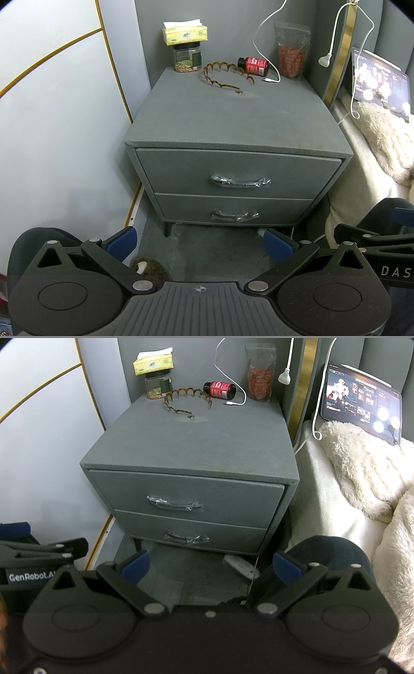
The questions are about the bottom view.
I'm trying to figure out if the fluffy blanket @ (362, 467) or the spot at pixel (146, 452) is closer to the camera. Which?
fluffy blanket @ (362, 467)
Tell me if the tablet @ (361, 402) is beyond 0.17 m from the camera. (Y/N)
Y
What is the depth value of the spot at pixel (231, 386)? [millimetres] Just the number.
480
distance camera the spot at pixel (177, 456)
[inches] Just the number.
14.3
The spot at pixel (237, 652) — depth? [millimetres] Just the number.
39
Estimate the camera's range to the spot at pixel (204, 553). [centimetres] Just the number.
74.2
